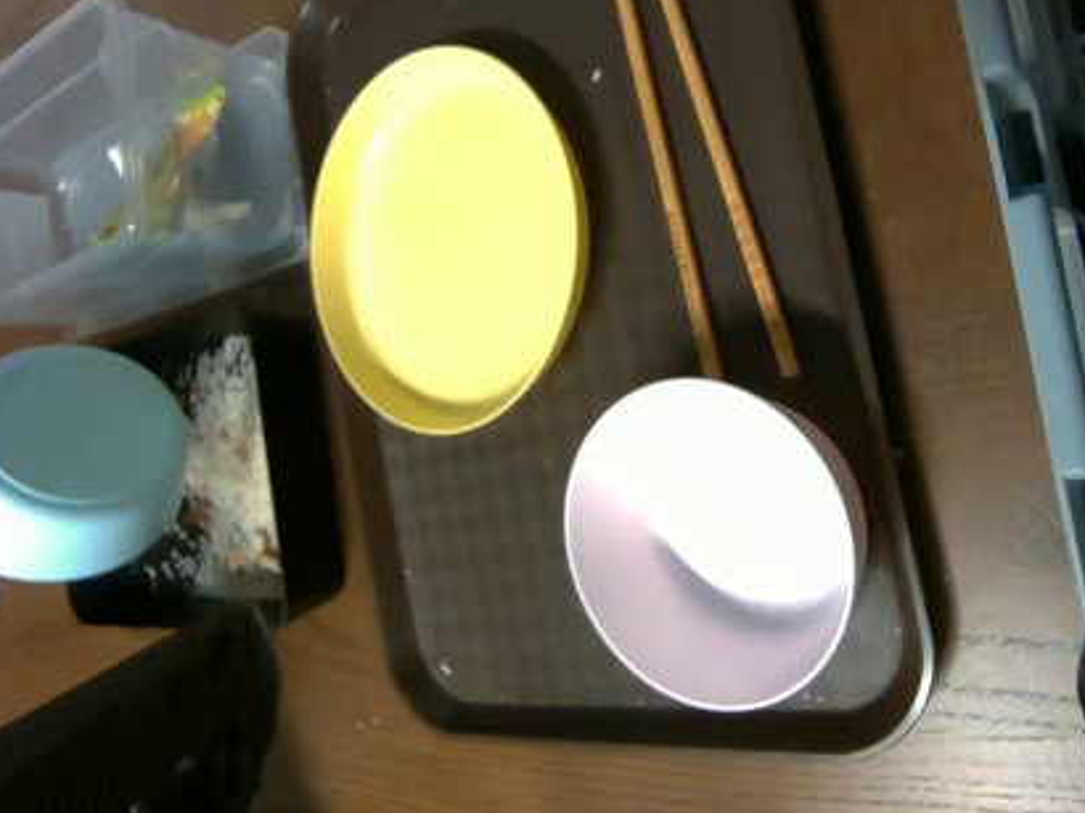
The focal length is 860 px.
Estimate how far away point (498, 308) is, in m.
0.415
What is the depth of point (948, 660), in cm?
30.8
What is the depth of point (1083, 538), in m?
0.194
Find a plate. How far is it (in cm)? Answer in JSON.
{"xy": [448, 221], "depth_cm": 43.2}
